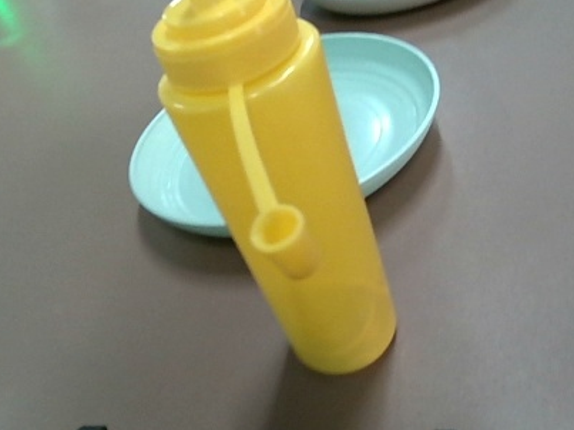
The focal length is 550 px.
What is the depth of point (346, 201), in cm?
17.4
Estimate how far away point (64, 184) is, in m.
0.410
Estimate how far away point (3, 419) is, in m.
0.263
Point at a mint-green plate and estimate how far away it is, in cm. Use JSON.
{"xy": [383, 79], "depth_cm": 37.2}
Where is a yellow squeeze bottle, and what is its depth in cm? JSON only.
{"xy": [247, 93], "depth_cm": 13.4}
